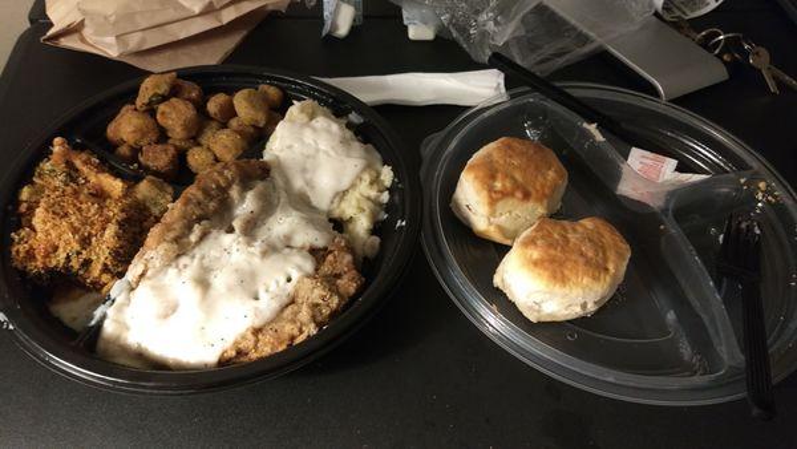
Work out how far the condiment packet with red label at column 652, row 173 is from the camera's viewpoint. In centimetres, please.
The condiment packet with red label at column 652, row 173 sits about 58.3 cm away.
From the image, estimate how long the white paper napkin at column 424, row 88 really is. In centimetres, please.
Best guess, 14.9 cm.
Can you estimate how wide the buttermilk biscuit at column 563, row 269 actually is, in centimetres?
That'd be about 6.6 cm.
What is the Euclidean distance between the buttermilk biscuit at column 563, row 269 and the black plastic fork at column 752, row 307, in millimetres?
I get 124 mm.
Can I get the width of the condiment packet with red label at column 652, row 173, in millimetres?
Maybe 39 mm.
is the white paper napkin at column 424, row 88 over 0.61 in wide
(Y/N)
Y
